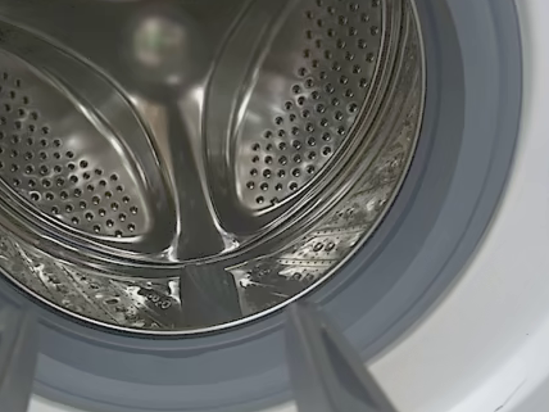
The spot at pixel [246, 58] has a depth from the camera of 27.0 inches.
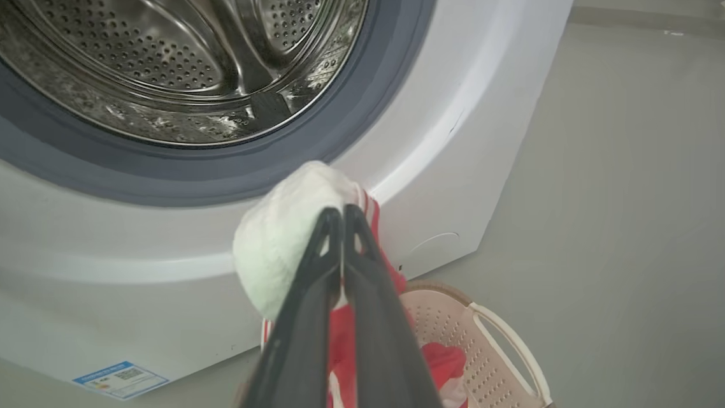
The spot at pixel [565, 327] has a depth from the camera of 19.4 inches.
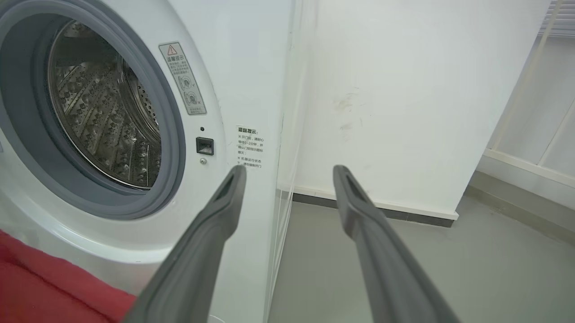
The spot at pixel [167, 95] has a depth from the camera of 10.4 inches.
